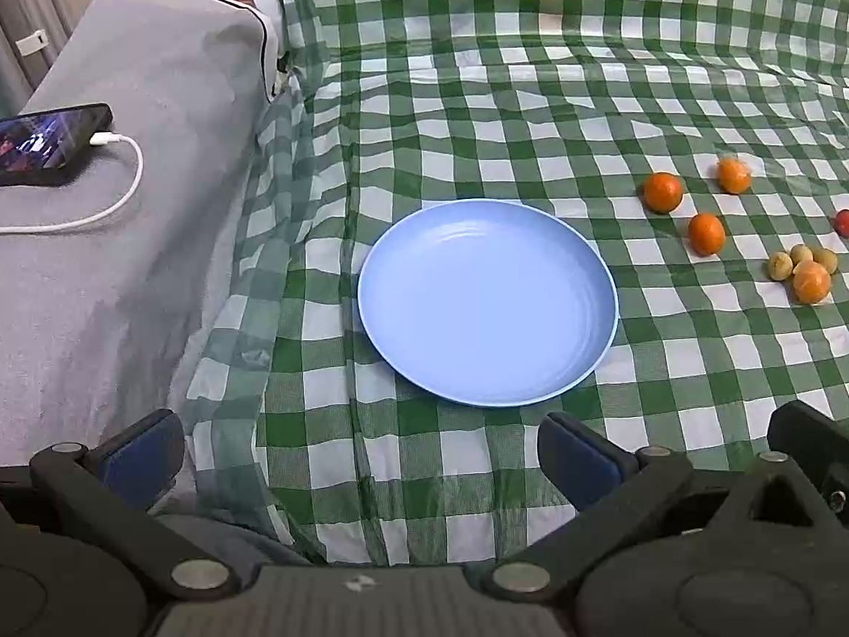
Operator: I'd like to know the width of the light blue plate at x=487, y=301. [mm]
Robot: It's about 194 millimeters across.
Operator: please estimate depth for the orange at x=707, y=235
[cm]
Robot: It's roughly 40.6 centimeters from the lens.
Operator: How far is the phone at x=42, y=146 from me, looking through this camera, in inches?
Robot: Close to 12.7 inches.
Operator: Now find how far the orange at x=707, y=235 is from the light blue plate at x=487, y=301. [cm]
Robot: I get 21.2 centimeters.
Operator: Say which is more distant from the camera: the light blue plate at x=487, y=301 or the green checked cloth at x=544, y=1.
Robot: The green checked cloth is farther.
